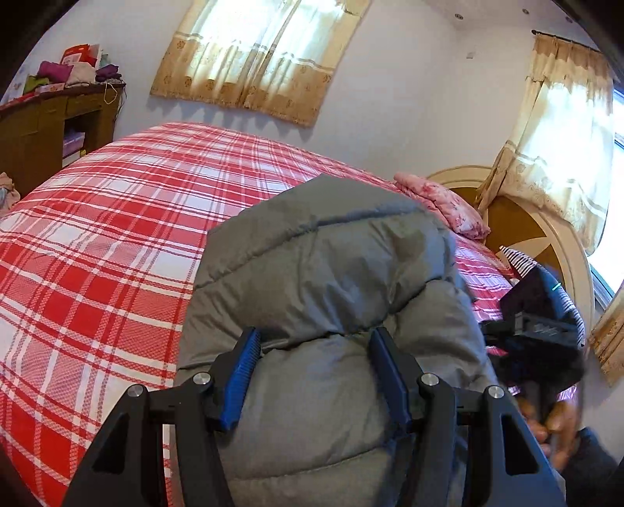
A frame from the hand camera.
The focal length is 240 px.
Determine whether the point at (197,97) is located at a distance greater than 300 cm from the camera.
A. No B. Yes
A
Quick one: depth of the point at (341,79)?
A. 286.5 cm B. 87.6 cm C. 518.2 cm D. 158.4 cm
D
Could you figure out which of the point at (388,177) and the point at (198,206) is farther away?
A. the point at (388,177) B. the point at (198,206)
A
What is the depth value of the point at (371,179)?
A. 58.7 cm B. 489.5 cm C. 241.3 cm D. 119.0 cm
D
